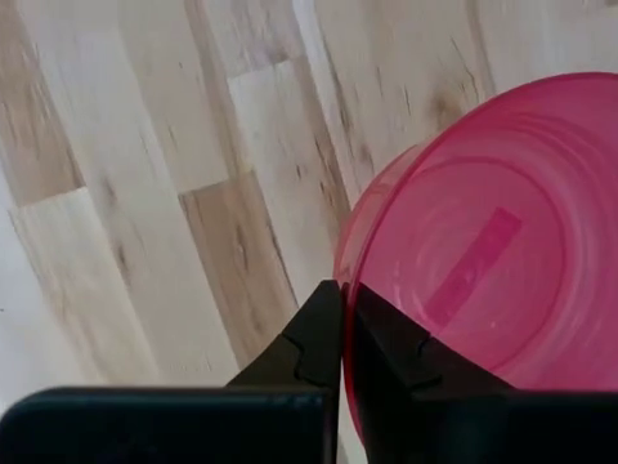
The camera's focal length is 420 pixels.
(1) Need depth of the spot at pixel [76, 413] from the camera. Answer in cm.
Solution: 3.4 centimeters
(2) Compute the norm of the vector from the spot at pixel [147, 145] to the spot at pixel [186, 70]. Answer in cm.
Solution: 4.4 centimeters
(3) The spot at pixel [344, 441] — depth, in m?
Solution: 0.256 meters
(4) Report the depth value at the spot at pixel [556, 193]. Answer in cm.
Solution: 13.3 centimeters
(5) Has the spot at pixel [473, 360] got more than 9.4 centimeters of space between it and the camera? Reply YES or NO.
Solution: YES
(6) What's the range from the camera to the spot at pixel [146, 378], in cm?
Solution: 24.0 centimeters
